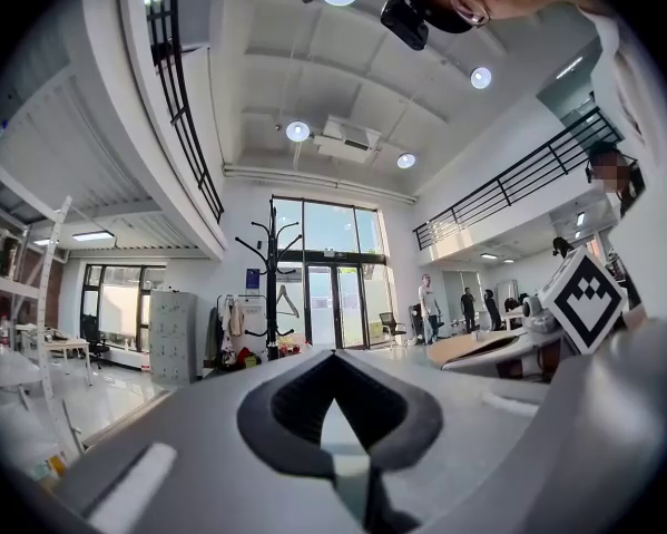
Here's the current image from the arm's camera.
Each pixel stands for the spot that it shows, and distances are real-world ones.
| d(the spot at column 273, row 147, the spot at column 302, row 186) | 1.40 metres |
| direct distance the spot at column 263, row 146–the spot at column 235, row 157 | 0.85 metres |
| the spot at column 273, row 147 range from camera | 3.86 metres |
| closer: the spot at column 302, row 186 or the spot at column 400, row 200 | the spot at column 302, row 186 |
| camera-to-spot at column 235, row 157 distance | 3.41 metres |
